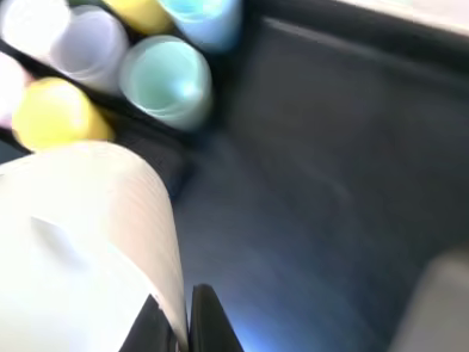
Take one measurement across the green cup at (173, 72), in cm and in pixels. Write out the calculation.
Actual size ≈ 7.4 cm
Endpoints: (150, 115), (189, 45)
Size in the image = √((189 − 150)² + (115 − 45)²) = 80 px
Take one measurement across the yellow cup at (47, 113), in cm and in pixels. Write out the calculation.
Actual size ≈ 8.1 cm
Endpoints: (12, 119), (93, 106)
Size in the image = √((93 − 12)² + (119 − 106)²) = 82 px
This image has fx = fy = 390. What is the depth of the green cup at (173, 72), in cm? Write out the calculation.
Distance from the camera = focal length × actual size ÷ size in the image = 390 × 7.4 ÷ 80 = 36.1 cm
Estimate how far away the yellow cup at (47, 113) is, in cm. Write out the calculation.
Distance from the camera = focal length × actual size ÷ size in the image = 390 × 8.1 ÷ 82 = 38.5 cm
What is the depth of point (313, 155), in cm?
39.3
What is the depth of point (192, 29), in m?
0.370
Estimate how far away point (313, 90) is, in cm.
40.6
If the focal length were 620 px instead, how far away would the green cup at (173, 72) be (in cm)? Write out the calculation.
Distance from the camera = focal length × actual size ÷ size in the image = 620 × 7.4 ÷ 80 = 57.4 cm
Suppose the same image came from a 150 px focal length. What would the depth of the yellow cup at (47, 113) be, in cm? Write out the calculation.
Distance from the camera = focal length × actual size ÷ size in the image = 150 × 8.1 ÷ 82 = 14.8 cm
